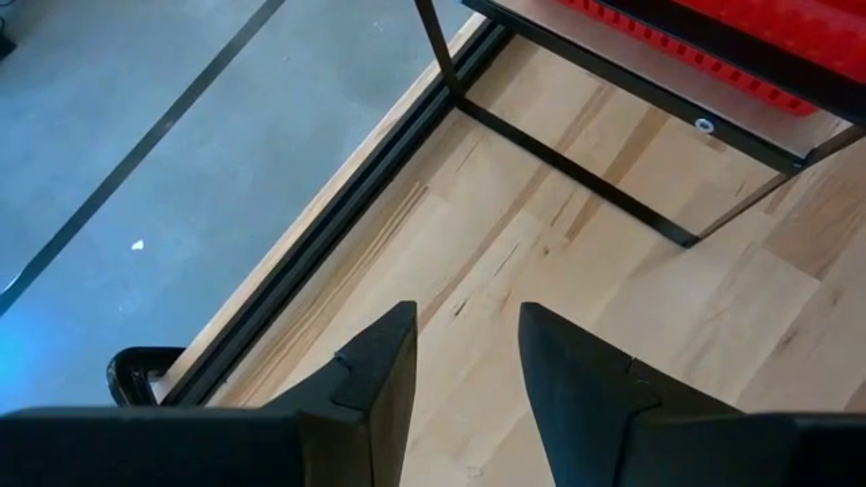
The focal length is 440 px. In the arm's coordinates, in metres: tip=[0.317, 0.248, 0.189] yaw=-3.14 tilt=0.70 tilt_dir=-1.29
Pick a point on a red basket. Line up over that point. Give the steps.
Red basket: pixel (624, 22)
Where the gripper would land: (519, 366)
Offset right in the picture ≈ 0.056 m
Offset up in the picture ≈ 0.121 m
Picture right, in the arm's axes = (cos(yaw), sin(yaw)) = (cos(-3.14), sin(-3.14)) = (-1.000, -0.002)
Picture up, in the arm's axes = (-sin(yaw), cos(yaw)) = (0.002, -1.000)
Move = offset right × picture right + offset up × picture up = 0.056 × (-1.000, -0.002) + 0.121 × (0.002, -1.000) = (-0.056, -0.121) m
Goal = tip + move = (0.317, 0.248) + (-0.056, -0.121) = (0.261, 0.127) m
Length of the move = √((-0.056)² + (-0.121)²) = 0.133 m
Lined up already (within 0.02 m)? 0.133 ≥ 0.02, so no
